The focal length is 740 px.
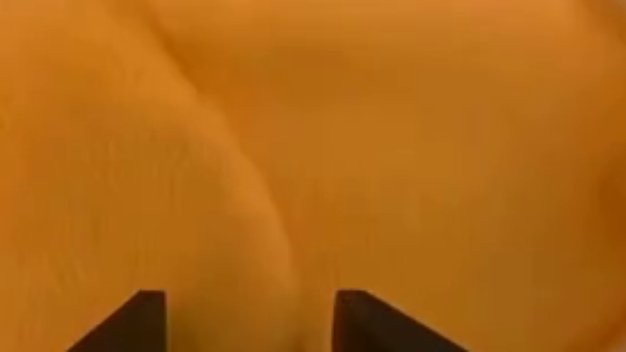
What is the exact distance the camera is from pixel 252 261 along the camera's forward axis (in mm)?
116

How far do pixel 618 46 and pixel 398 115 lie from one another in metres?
0.04

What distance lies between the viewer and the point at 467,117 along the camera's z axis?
12.3 centimetres

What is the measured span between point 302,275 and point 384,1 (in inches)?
1.79

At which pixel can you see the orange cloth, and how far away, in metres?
(254, 266), 0.116 metres

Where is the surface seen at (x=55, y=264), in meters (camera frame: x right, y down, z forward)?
(-0.041, 0.014, 0.114)

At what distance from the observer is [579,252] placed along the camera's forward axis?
0.406ft

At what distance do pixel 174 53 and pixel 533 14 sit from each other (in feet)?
0.19

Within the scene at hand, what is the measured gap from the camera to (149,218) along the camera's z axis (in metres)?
0.12

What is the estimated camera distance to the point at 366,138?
12.2cm

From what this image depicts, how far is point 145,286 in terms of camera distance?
114mm

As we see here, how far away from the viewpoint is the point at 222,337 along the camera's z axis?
0.372ft

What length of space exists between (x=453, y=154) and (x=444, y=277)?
0.77 inches

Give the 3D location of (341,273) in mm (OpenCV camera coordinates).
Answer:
(4, 15, 120)

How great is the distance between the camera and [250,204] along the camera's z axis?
11.7 centimetres
